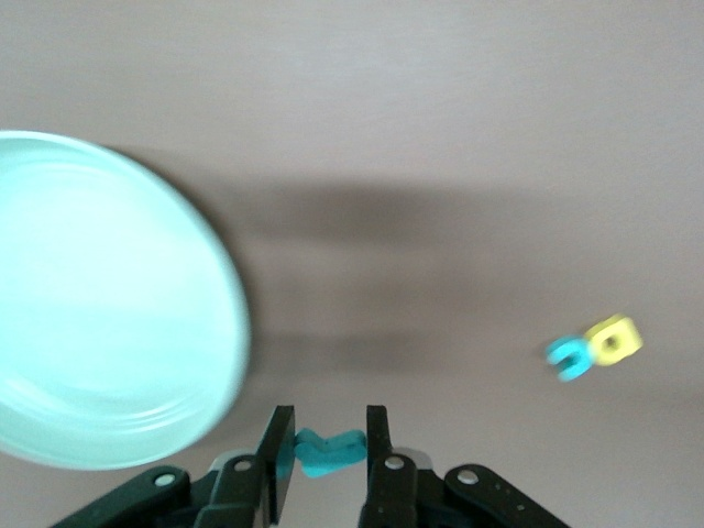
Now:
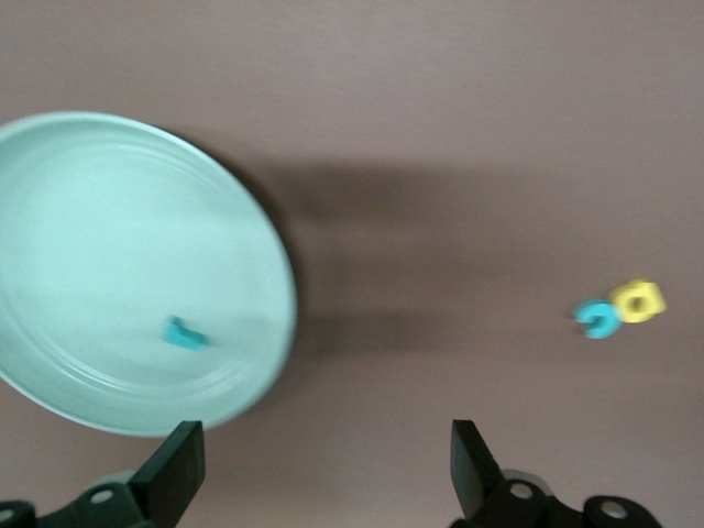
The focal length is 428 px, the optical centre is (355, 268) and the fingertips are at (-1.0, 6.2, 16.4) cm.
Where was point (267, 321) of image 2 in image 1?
[219, 343]
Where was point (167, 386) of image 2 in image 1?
[116, 413]
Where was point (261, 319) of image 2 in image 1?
[212, 341]
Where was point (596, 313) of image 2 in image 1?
[571, 351]
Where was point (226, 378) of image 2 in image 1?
[180, 404]
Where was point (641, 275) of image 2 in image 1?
[624, 311]
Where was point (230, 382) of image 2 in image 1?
[185, 407]
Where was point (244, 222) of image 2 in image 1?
[193, 241]
